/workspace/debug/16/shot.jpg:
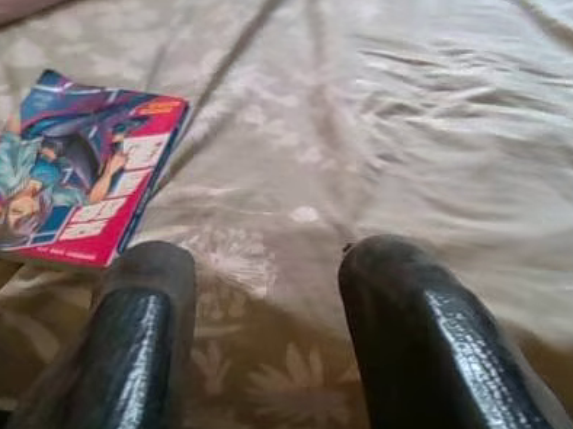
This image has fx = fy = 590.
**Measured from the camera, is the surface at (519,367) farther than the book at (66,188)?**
No.

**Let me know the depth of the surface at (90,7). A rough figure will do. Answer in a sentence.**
The surface at (90,7) sits about 674 mm away.

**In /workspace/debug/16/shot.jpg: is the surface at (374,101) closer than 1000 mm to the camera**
Yes.

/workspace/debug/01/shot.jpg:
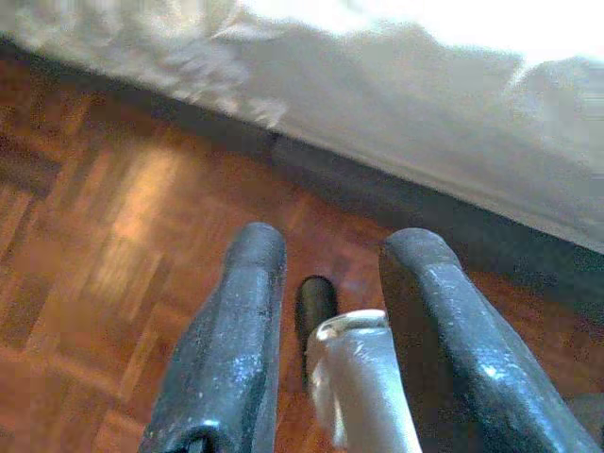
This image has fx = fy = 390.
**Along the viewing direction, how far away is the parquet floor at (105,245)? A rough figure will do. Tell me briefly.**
Close to 672 mm.

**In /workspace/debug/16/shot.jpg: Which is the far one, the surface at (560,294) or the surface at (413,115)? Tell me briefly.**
The surface at (413,115), by depth.

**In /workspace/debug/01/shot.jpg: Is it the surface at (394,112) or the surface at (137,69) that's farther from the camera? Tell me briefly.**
Looks like the surface at (137,69).

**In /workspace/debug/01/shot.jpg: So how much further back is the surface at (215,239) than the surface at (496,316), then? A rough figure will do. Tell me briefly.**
Estimated 606 mm.

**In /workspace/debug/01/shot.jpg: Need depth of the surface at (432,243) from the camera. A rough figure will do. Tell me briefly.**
87 mm from the camera.

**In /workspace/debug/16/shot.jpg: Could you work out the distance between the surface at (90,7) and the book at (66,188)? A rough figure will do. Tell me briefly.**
Somewhere around 294 mm.

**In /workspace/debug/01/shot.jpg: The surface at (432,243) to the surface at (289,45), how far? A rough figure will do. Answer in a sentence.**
It comes to 233 mm.

